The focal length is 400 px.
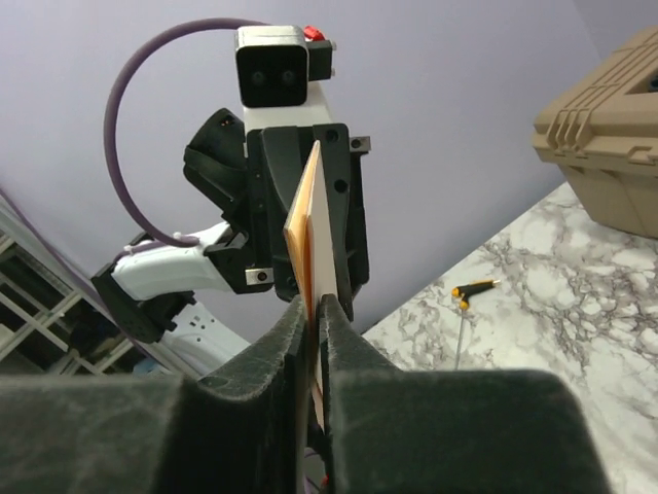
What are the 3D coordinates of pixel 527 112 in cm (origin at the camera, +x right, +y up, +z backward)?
(38.7, 27.1, -79.0)

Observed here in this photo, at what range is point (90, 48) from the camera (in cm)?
66.5

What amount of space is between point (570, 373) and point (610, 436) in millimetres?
90

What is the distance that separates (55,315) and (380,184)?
7.038ft

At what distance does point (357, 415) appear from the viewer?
0.106ft

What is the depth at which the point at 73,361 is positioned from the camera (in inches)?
89.31

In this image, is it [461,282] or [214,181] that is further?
[461,282]

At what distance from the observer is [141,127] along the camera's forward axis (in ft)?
2.329

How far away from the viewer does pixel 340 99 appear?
2.448 feet

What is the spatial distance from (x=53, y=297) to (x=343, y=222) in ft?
8.148

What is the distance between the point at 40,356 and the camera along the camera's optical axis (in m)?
2.232

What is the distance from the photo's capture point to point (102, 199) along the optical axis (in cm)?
74.1

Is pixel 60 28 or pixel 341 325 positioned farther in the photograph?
pixel 60 28

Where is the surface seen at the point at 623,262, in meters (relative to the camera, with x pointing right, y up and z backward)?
(0.412, -0.018, -0.563)

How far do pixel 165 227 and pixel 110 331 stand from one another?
1813 mm

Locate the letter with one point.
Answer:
[314,226]

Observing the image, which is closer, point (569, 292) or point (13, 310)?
point (569, 292)

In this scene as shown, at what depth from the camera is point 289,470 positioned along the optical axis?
0.077m
